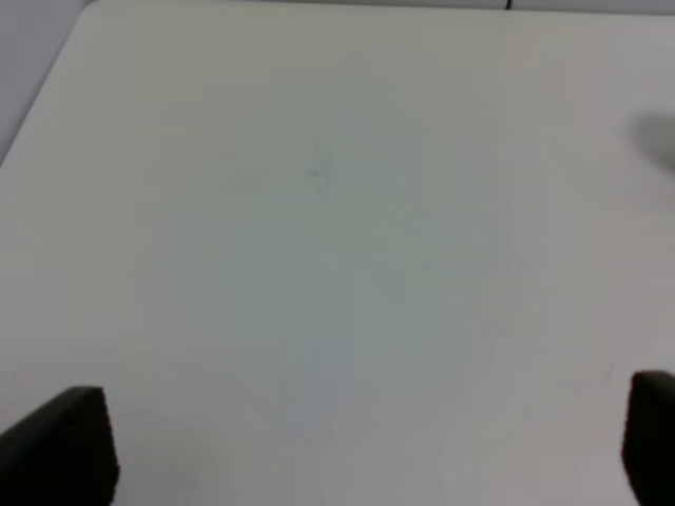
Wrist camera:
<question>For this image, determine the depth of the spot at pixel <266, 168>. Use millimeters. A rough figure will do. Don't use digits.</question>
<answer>four hundred seventy-four millimetres</answer>
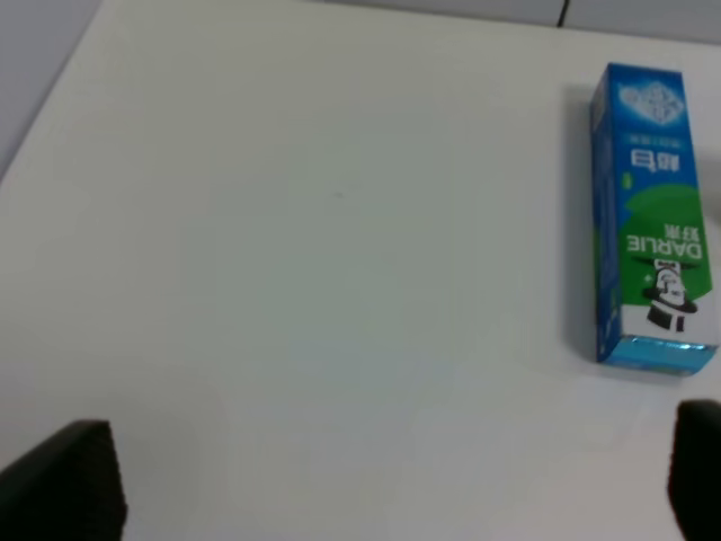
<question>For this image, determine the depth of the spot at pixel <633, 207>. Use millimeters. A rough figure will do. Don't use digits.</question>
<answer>four hundred thirty-three millimetres</answer>
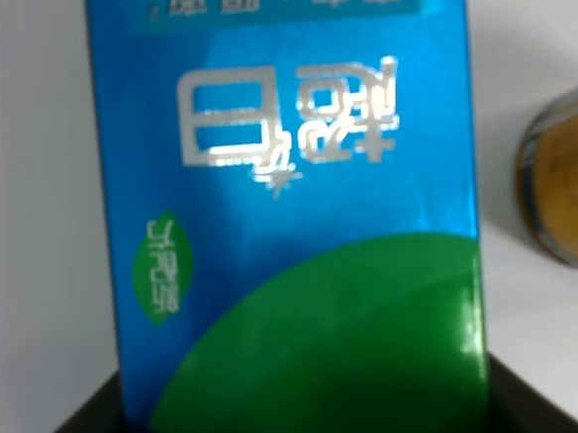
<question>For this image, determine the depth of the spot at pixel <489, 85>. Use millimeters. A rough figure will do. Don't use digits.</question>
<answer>one hundred ninety-three millimetres</answer>
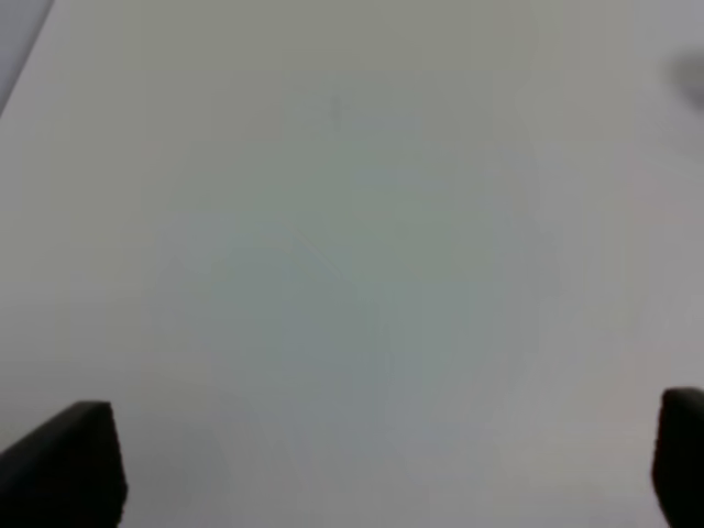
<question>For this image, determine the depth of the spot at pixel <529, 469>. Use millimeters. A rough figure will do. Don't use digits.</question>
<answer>three hundred thirty-nine millimetres</answer>
